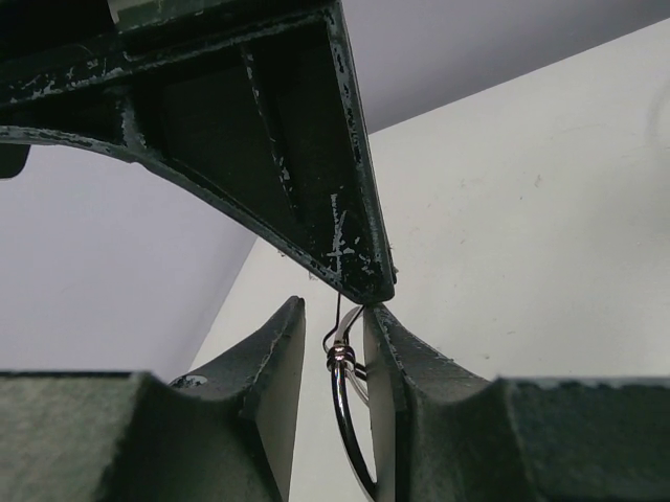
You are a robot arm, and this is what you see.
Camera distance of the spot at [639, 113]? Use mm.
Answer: ~395 mm.
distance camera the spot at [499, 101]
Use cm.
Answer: ~55.0 cm.
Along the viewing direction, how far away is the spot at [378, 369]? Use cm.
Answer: ~9.3 cm.
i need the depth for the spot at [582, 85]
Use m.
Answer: ~0.466 m.
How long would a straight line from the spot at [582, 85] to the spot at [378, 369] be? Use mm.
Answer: ~514 mm.
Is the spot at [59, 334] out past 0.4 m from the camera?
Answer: Yes.
